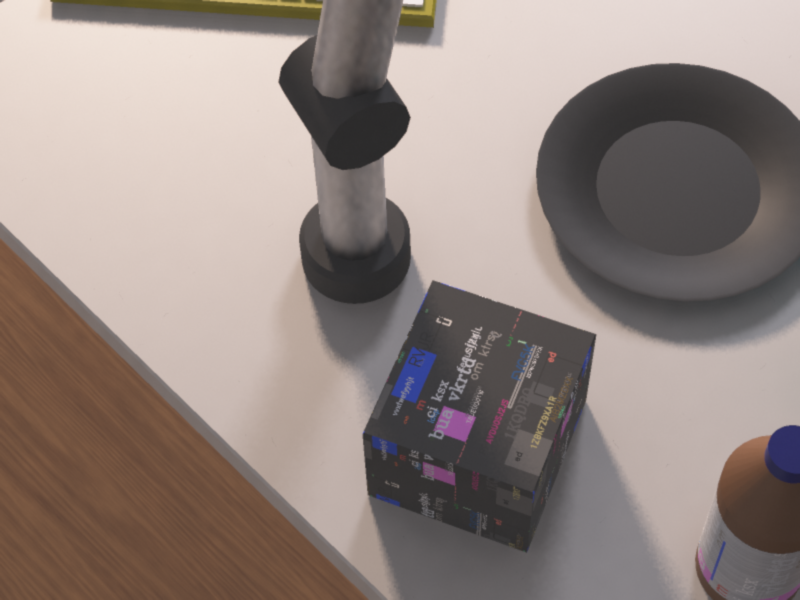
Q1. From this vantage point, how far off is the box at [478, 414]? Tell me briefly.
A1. Approximately 108 cm.

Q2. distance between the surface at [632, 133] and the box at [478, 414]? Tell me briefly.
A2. Roughly 31 cm in a straight line.

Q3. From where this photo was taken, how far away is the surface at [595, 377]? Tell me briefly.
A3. Close to 120 cm.

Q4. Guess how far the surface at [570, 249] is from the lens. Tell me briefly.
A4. Somewhere near 123 cm.

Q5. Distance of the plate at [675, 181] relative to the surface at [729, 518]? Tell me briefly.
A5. Approximately 33 cm.

